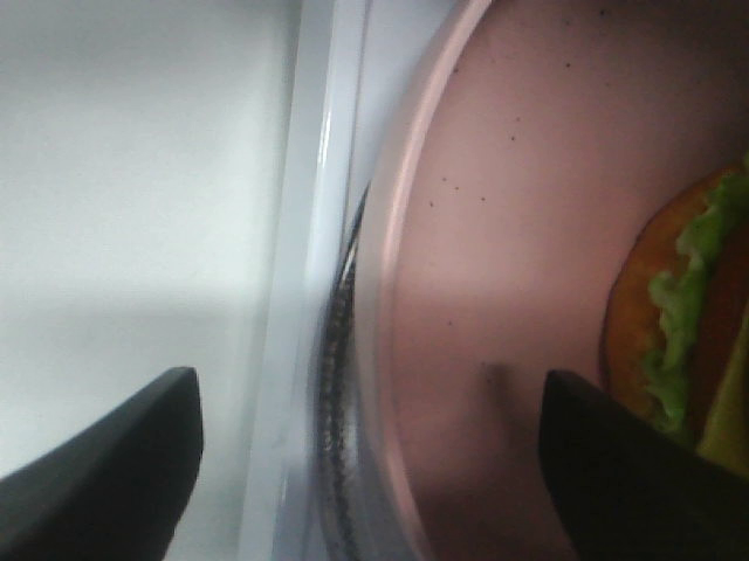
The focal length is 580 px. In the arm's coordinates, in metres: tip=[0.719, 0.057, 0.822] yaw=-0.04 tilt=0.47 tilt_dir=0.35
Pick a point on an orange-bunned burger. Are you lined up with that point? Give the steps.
Orange-bunned burger: at (672, 310)
Where the gripper would land: (375, 411)
Gap right in the picture ≈ 0.088 m
Gap up in the picture ≈ 0.012 m
Picture right, in the arm's axes = (cos(yaw), sin(yaw)) = (cos(-0.04), sin(-0.04)) = (0.999, -0.040)
Picture up, in the arm's axes = (-sin(yaw), cos(yaw)) = (0.040, 0.999)
Move = gap right × picture right + gap up × picture up = 0.088 × (0.999, -0.040) + 0.012 × (0.040, 0.999) = (0.088, 0.008) m
New position = tip + move = (0.719, 0.057) + (0.088, 0.008) = (0.807, 0.065) m
Distance to move = √(0.088² + 0.008²) = 0.088 m
Lined up (within 0.02 m)? 0.088 ≥ 0.02, so no
